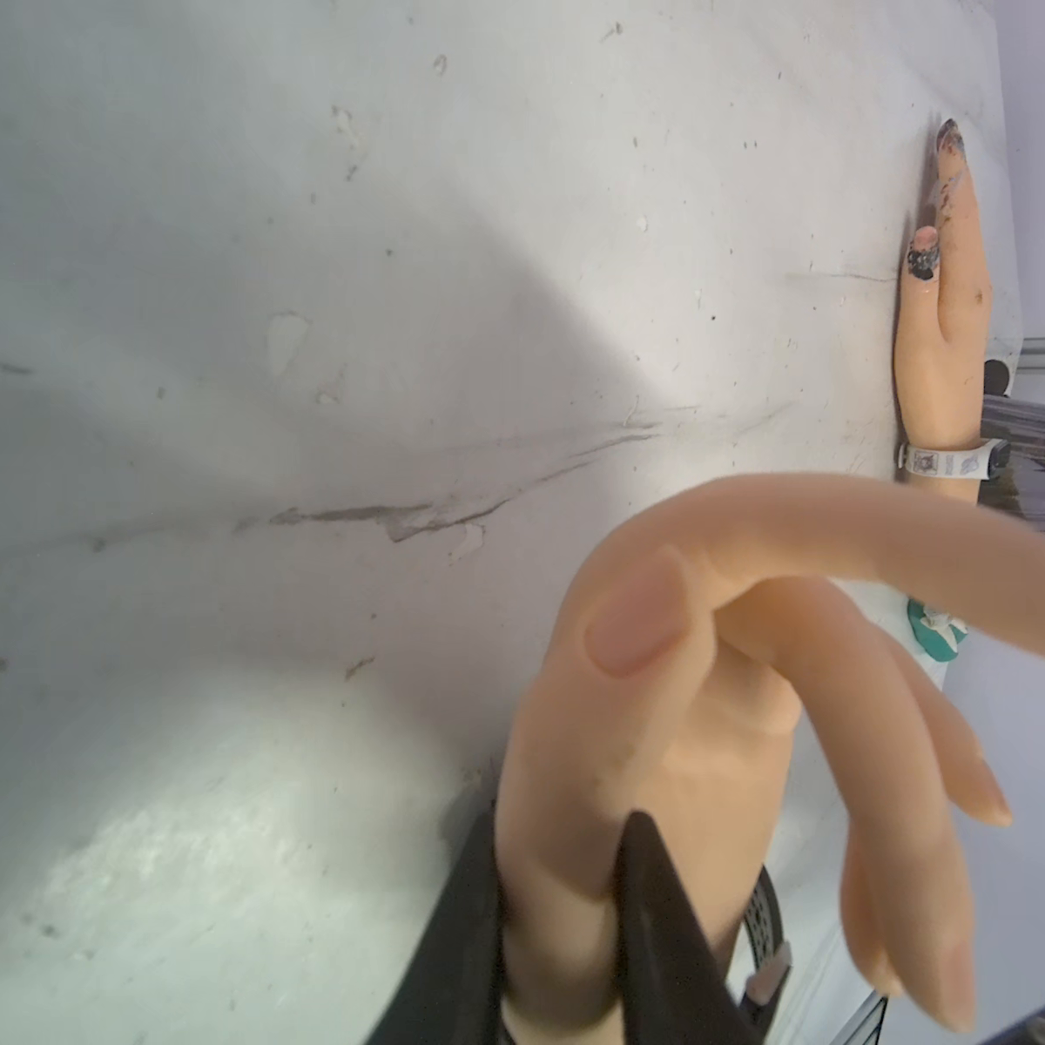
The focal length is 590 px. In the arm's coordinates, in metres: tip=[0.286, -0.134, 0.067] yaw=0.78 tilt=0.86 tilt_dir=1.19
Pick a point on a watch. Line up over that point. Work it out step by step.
Watch: pixel (977, 462)
Spot straight below the gripper: (394, 729)
Gap right in the image ~ 0.359 m
Gap up in the image ~ 0.037 m
Image right, in the arm's axes = (cos(yaw), sin(yaw)) = (cos(0.78), sin(0.78)) = (0.711, 0.703)
Image up, in the arm's axes = (-sin(yaw), cos(yaw)) = (-0.703, 0.711)
Move = gap right * image right + gap up * image up = 0.359 * (0.711, 0.703) + 0.037 * (-0.703, 0.711) = (0.229, 0.279) m
New position = tip + move = (0.286, -0.134) + (0.229, 0.279) = (0.515, 0.145) m
Length of the move = sqrt(0.229**2 + 0.279**2) = 0.361 m
Lined up before moving (within 0.02 m)? 0.361 >= 0.02, so no
